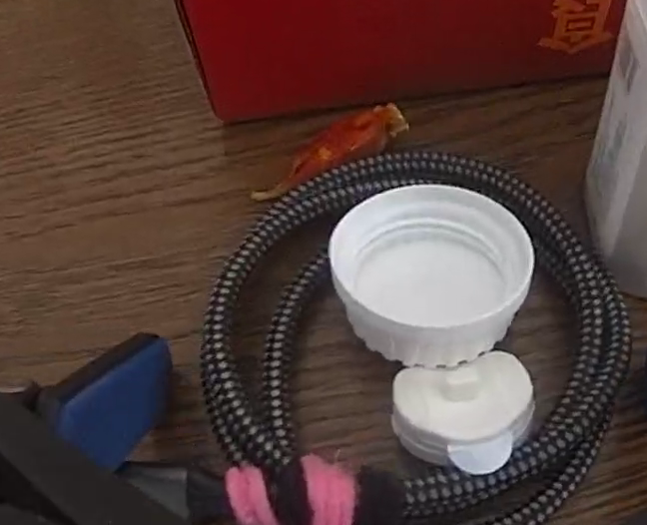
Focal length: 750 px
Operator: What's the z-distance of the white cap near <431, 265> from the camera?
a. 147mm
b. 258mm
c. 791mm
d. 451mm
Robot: a.
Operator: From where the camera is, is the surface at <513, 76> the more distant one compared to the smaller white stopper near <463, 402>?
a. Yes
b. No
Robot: a.
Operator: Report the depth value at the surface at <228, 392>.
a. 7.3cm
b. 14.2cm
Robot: b.
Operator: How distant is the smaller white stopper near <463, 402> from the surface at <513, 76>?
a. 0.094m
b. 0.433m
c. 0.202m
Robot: a.
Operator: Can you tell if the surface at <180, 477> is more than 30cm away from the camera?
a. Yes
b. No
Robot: b.
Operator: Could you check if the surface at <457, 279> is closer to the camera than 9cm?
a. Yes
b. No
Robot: b.
